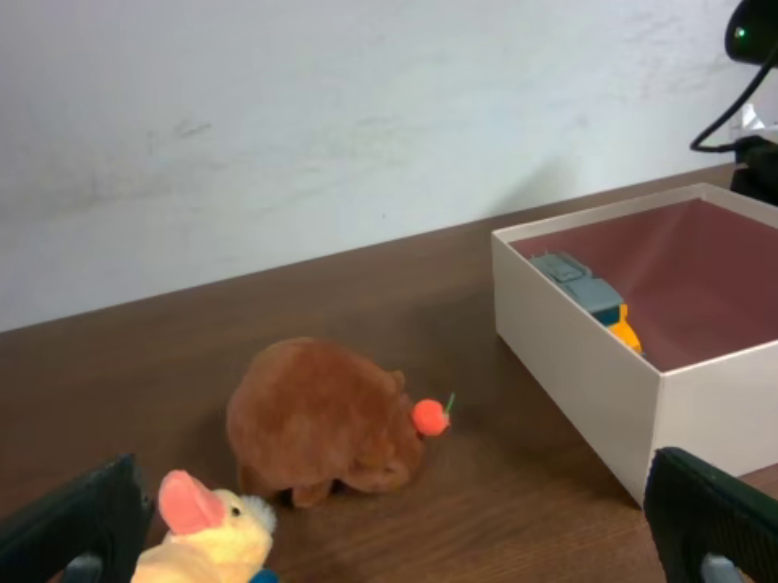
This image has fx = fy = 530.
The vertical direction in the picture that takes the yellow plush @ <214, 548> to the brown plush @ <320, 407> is up.
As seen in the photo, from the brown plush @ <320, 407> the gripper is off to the right.
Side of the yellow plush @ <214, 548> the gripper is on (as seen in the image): right
